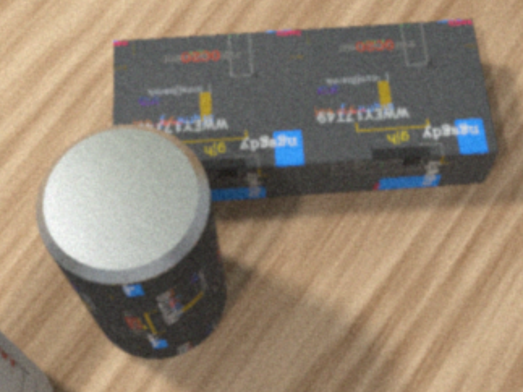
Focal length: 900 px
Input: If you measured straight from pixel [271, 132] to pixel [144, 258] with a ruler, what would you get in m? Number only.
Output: 0.135
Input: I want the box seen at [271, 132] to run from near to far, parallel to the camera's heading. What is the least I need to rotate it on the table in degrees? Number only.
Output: 89
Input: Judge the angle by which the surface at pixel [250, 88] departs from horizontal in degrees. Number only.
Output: 0
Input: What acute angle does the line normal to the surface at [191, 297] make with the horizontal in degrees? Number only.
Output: 0
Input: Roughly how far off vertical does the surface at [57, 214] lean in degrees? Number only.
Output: 90
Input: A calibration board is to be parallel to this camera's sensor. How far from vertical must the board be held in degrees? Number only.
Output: 66
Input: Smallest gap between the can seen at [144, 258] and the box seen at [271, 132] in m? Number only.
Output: 0.016
